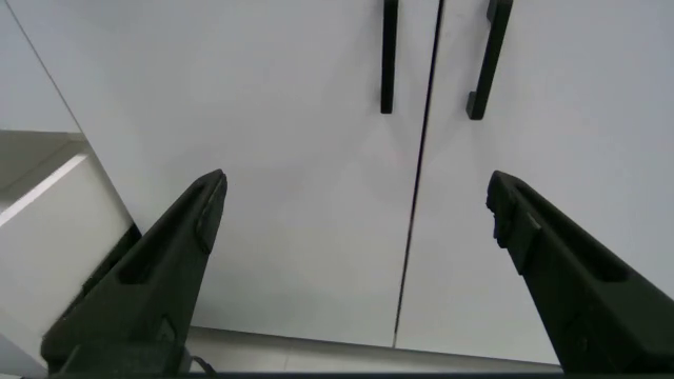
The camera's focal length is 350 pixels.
* **less depth (pixel (409, 20) vs the white cabinet doors at (316, 190)):** Pixel (409, 20).
* **pixel (639, 232)-pixel (556, 48) closer to camera:** Pixel (556, 48).
* **pixel (612, 106) camera depth:** 33.3 cm.
* **pixel (612, 106) ↔ the white cabinet doors at (316, 190) distance:** 32.3 cm.
* **depth reading for pixel (389, 313):** 59.8 cm.
* **Euclidean distance pixel (389, 313) to pixel (556, 48):** 46.2 cm.
* **pixel (331, 119) distance from lens:** 37.1 cm.
* **depth at pixel (134, 137):** 41.1 cm.
